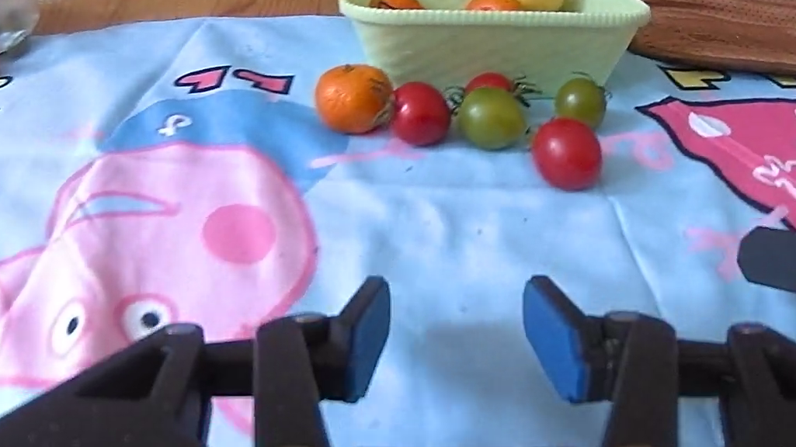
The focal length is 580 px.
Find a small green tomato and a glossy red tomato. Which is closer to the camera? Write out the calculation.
Small green tomato: at (581, 102), depth ~ 27.8 cm
Glossy red tomato: at (568, 154), depth ~ 23.5 cm
Compare the depths: 23.5 < 27.8
Answer: glossy red tomato
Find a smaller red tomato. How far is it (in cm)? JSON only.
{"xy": [489, 81], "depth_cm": 28.7}
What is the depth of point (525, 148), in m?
0.27
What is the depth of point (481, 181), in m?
0.25
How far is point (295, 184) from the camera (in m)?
0.24
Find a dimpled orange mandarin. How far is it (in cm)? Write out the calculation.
Location: (354, 98)
Opposite edges: (354, 64), (354, 134)
Size in the image = 134 - 64 = 70 px
Physical size ~ 3.3 cm
Distance = focal length * physical size / size in the image = 580 * 3.3 / 70 = 27.3 cm
